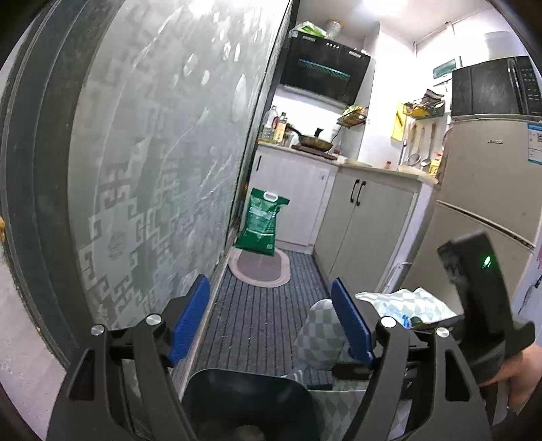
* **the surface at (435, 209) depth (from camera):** 0.522 m
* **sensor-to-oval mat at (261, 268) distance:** 1.235 m
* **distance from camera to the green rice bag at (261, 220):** 1.393 m
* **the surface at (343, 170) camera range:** 1.292 m
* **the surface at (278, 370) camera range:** 0.592 m
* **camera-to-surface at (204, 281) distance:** 0.109 m
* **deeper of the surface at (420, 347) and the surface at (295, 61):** The surface at (295, 61)
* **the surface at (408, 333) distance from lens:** 0.062 m
